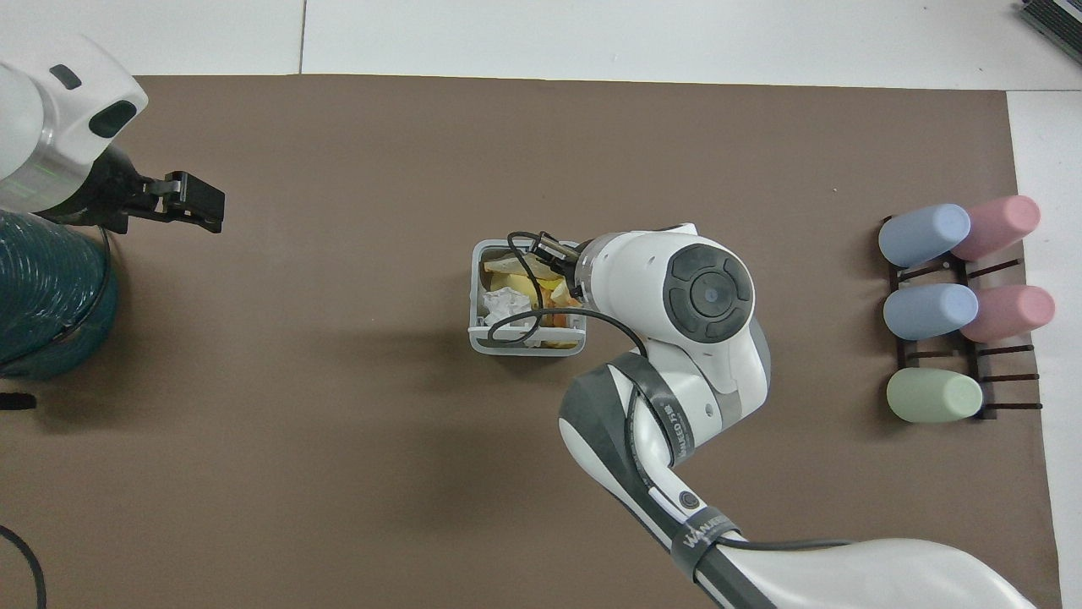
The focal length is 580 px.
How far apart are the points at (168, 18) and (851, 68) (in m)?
1.11
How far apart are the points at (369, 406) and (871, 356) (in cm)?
75.4
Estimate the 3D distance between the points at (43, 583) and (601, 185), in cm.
96.3
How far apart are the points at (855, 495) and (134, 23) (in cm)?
134.6
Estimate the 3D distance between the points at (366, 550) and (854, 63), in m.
1.07
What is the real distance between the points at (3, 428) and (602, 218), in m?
0.94
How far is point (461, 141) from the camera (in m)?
0.92
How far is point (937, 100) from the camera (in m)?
0.93
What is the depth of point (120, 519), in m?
0.82
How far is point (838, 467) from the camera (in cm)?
85.4
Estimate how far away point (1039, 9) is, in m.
0.93
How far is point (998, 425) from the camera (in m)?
0.86
